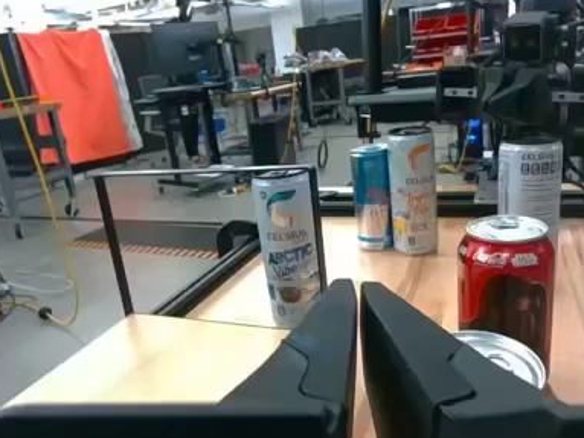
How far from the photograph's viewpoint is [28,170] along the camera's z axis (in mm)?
4643

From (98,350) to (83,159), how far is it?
17.747 ft

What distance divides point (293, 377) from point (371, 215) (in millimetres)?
582

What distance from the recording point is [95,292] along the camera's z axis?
2820 mm

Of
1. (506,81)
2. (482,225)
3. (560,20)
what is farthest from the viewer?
(560,20)

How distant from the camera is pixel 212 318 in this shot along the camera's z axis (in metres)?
0.537

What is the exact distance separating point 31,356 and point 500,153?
7.654 ft

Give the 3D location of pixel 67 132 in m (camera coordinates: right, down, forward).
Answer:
(-2.326, -0.905, 5.209)

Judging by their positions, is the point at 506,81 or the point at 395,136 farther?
the point at 395,136

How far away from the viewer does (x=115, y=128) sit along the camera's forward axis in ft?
18.501

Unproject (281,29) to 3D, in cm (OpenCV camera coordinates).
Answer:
(-11.1, -204.6, 533.0)

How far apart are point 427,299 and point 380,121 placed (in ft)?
2.611

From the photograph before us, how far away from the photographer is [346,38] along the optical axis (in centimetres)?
505.3

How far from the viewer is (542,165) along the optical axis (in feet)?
1.455

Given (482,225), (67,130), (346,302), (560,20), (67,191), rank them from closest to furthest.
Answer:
(346,302) < (482,225) < (560,20) < (67,191) < (67,130)

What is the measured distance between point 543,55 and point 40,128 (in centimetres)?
489.2

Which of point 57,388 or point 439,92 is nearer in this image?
point 57,388

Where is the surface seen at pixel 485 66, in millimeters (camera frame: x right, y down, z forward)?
(222, -175, 555)

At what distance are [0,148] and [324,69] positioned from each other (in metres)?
3.069

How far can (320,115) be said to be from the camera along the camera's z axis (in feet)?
18.577

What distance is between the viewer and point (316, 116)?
18.519ft

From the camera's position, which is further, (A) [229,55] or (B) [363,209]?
(A) [229,55]

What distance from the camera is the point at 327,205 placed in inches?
32.35
